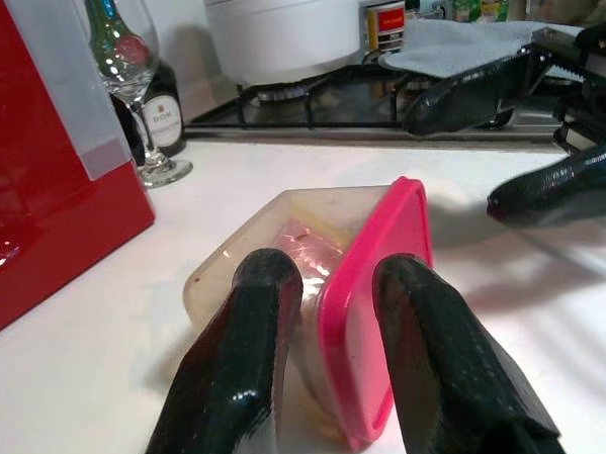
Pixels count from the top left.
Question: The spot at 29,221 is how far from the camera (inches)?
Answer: 9.8 inches, roughly.

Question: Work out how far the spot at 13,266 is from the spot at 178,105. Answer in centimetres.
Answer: Roughly 28.8 centimetres in a straight line.

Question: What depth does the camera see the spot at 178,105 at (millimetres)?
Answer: The spot at 178,105 sits about 477 millimetres away.

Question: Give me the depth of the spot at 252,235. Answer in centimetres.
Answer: Looks like 18.3 centimetres.

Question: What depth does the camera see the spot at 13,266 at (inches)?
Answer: It's 9.6 inches away.

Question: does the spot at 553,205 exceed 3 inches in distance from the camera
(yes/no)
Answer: yes

